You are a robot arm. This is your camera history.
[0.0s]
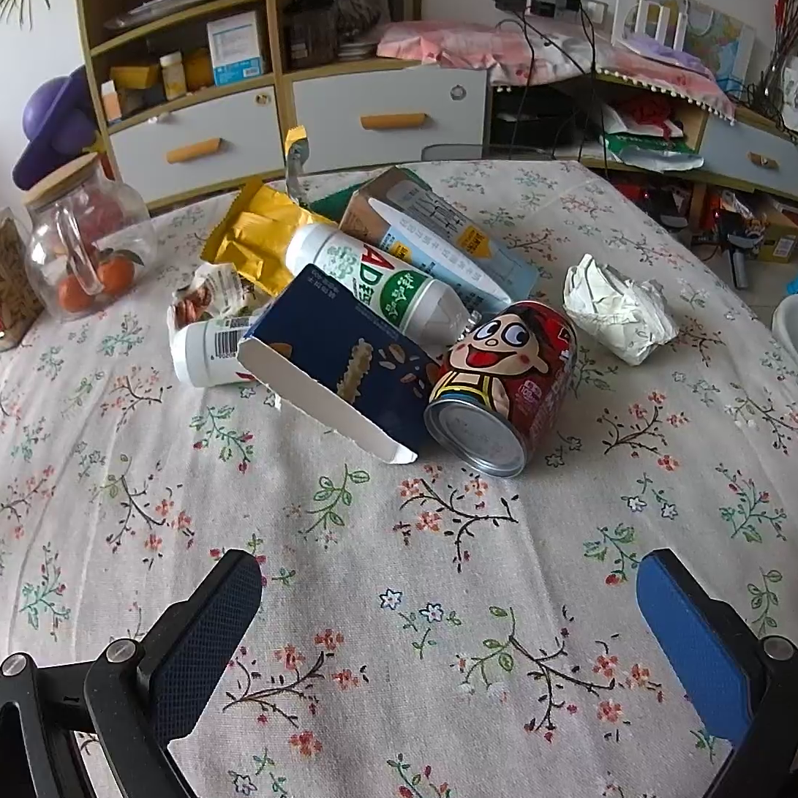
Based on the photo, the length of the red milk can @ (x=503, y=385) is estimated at 0.090 metres.
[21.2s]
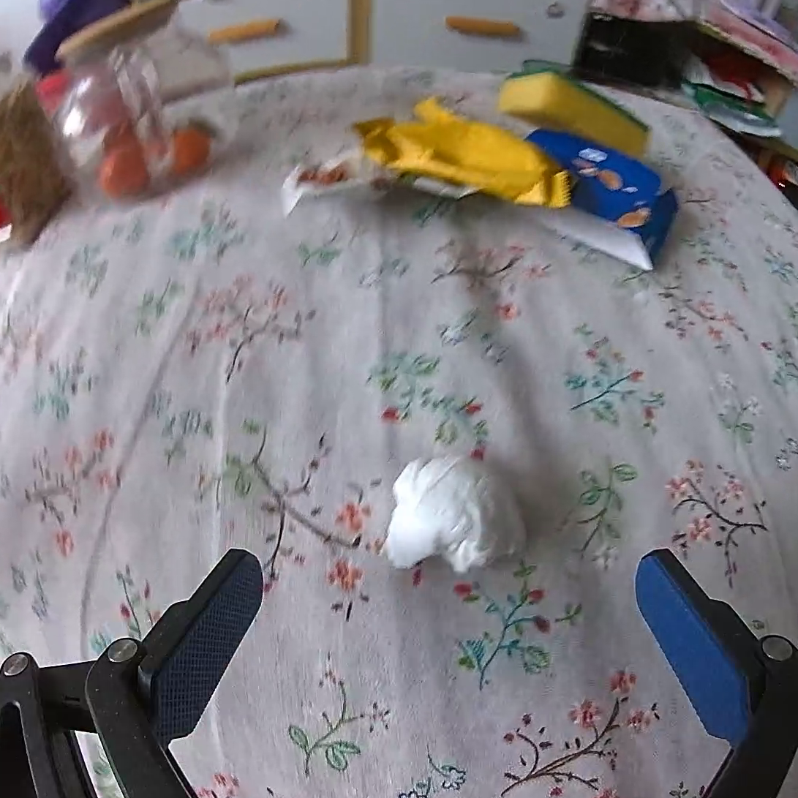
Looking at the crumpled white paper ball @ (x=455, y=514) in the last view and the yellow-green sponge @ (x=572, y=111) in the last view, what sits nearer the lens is the crumpled white paper ball.
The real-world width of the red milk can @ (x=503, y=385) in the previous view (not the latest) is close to 0.057 metres.
